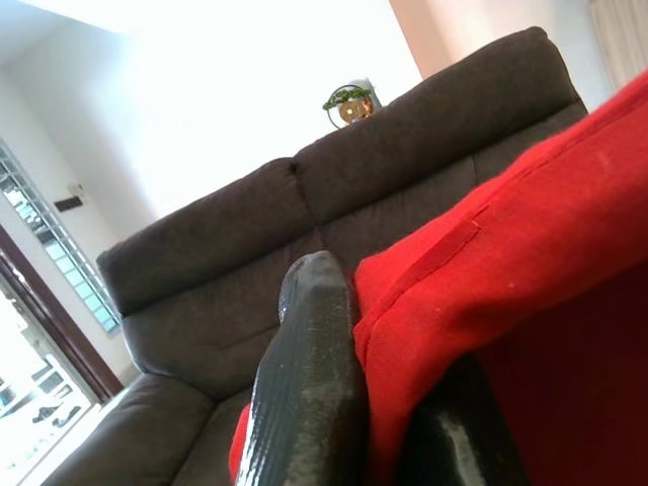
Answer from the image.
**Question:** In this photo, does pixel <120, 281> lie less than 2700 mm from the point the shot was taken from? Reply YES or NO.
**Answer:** YES

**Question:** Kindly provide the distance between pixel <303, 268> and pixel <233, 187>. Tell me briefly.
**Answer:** About 1032 mm.

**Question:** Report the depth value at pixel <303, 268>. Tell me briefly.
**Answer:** Somewhere near 83 mm.

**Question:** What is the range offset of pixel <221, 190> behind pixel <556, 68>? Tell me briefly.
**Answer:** Approximately 180 mm.

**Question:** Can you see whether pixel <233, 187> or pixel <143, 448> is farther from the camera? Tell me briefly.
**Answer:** Probably pixel <233, 187>.

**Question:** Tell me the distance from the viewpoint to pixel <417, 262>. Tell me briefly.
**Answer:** Around 61 mm.

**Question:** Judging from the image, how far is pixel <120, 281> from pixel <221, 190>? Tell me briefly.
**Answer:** Approximately 386 mm.

